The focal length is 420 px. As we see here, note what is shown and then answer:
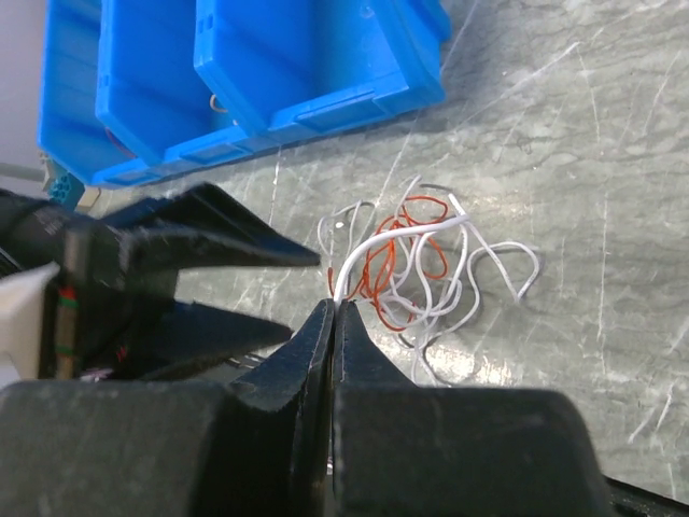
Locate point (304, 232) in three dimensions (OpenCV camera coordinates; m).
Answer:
(-0.046, -0.022, 0.390)

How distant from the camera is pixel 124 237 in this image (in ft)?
0.516

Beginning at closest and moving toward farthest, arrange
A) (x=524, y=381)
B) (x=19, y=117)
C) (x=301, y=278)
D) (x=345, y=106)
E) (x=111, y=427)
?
1. (x=111, y=427)
2. (x=524, y=381)
3. (x=345, y=106)
4. (x=301, y=278)
5. (x=19, y=117)

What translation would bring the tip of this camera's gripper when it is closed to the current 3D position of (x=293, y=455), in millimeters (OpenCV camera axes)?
(-2, 7, -95)

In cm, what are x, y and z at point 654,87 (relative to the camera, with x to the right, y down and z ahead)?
(17.7, -9.9, 24.7)

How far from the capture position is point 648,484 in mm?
236

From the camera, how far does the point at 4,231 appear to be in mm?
181

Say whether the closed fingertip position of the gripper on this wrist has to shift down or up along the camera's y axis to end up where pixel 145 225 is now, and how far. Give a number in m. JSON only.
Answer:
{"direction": "up", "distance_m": 0.031}

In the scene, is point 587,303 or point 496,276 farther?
point 496,276

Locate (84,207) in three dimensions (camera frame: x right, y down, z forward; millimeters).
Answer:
(-402, -73, 626)

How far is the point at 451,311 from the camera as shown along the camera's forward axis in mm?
306

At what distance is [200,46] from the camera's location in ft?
1.022

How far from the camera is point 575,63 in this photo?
0.272m

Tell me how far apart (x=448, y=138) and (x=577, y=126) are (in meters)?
0.087

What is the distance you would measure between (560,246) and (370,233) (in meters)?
0.143

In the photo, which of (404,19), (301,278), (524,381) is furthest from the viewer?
(301,278)

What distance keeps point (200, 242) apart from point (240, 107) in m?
0.183

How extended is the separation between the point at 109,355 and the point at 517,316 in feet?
0.784

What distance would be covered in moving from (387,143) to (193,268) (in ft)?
0.681

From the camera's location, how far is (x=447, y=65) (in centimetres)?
32.2

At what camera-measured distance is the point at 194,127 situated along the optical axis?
464mm

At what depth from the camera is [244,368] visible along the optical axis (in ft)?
1.364

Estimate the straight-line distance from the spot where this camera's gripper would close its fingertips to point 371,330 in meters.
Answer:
0.198

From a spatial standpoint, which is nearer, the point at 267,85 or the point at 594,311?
the point at 594,311

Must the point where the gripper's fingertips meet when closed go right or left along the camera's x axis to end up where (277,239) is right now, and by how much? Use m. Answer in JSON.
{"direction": "left", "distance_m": 0.038}

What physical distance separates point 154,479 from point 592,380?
0.923ft

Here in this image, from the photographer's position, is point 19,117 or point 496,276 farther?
point 19,117
